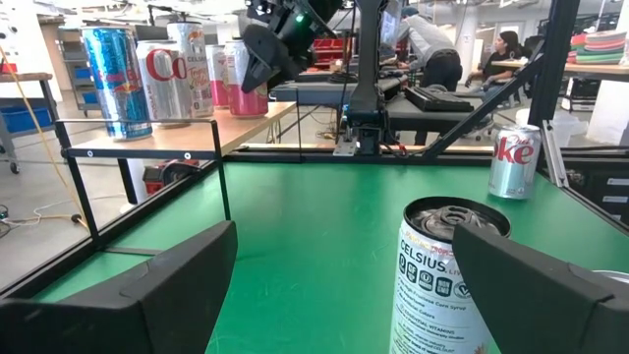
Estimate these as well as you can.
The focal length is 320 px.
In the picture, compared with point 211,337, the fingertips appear higher.
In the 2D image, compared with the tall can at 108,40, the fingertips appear lower.
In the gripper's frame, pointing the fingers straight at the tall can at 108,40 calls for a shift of 25 cm left and 8 cm up.
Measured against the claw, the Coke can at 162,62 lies left.
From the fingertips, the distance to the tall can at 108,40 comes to 40 cm.
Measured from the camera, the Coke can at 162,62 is 44 cm away.
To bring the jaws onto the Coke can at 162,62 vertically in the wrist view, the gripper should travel 6 cm up.
